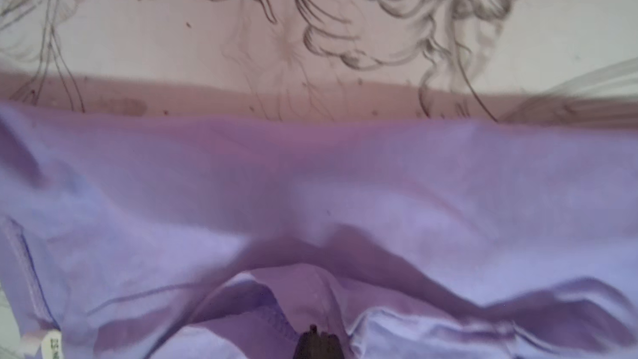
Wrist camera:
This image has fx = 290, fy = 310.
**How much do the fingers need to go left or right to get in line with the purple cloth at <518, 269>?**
Right 7.6 centimeters.

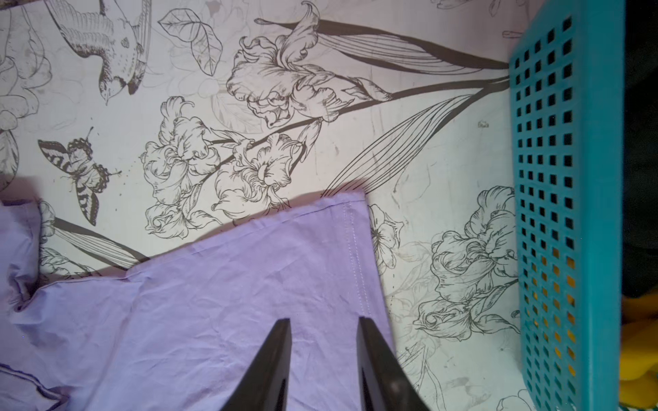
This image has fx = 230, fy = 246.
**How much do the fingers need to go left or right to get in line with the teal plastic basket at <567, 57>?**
Right 11.9 centimeters.

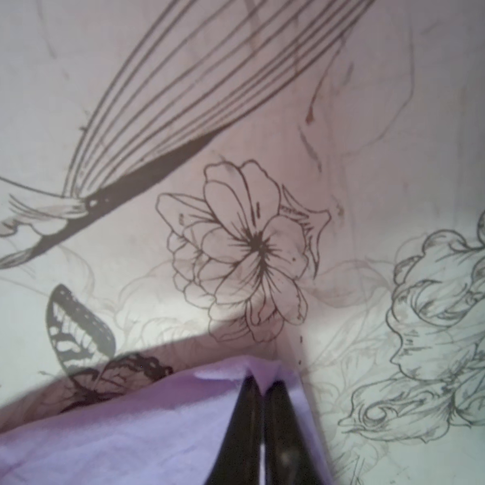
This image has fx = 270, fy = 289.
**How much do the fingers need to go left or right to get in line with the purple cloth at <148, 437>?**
Left 4.5 centimeters.

